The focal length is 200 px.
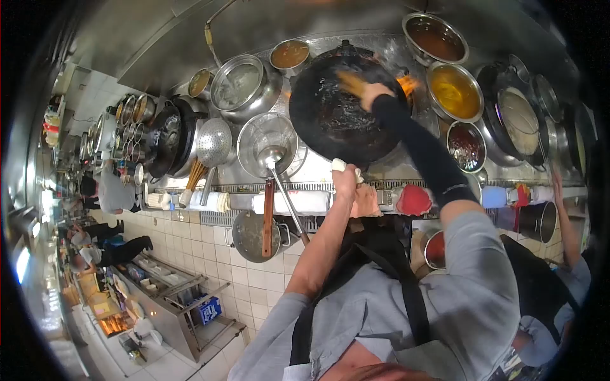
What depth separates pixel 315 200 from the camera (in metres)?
0.76

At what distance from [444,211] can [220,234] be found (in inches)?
73.91

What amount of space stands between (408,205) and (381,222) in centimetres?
72.0

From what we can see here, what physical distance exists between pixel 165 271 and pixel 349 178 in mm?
2433

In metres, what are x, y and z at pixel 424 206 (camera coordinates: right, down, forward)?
(0.479, 0.064, 0.679)

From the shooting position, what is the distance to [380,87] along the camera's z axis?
47.0cm

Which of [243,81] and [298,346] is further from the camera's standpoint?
[243,81]

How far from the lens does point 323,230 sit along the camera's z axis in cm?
49.0

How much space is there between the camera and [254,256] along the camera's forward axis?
1064mm

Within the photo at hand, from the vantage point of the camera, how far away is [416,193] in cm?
68.2

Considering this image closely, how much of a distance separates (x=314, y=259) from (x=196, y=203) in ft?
2.45

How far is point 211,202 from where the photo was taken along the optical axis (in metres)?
0.86

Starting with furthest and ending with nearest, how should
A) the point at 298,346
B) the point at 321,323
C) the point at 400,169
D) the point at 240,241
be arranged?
1. the point at 240,241
2. the point at 400,169
3. the point at 321,323
4. the point at 298,346

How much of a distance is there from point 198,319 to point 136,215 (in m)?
2.02

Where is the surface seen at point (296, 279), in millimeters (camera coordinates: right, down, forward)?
(-19, 205, 414)

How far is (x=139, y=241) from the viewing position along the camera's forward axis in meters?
2.19

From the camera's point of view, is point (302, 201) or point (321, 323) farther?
point (302, 201)

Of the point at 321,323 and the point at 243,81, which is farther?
the point at 243,81

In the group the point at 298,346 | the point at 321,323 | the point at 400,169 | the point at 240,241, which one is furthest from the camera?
the point at 240,241

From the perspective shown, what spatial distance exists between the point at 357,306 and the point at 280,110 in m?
0.86

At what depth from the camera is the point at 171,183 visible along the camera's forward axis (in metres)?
1.13

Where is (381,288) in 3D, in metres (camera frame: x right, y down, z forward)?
(0.126, 0.160, 0.273)

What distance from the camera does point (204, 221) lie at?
1850 mm
